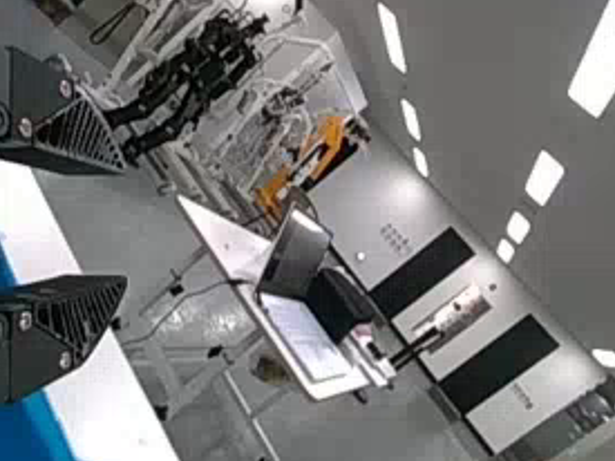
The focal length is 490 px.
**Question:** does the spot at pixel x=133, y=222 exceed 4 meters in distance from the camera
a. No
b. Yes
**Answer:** a.

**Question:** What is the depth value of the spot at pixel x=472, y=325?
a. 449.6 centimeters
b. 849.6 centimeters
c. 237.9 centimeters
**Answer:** b.

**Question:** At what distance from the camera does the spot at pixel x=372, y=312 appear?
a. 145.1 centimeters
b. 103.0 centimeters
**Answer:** a.

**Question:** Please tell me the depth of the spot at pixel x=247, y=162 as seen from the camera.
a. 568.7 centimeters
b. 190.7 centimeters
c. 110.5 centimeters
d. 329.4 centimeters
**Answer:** a.

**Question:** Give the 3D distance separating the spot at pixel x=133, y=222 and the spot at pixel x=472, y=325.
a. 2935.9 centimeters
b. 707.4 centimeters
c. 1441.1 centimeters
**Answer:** b.

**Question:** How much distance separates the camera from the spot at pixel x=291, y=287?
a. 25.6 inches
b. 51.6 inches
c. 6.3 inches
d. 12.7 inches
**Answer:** b.

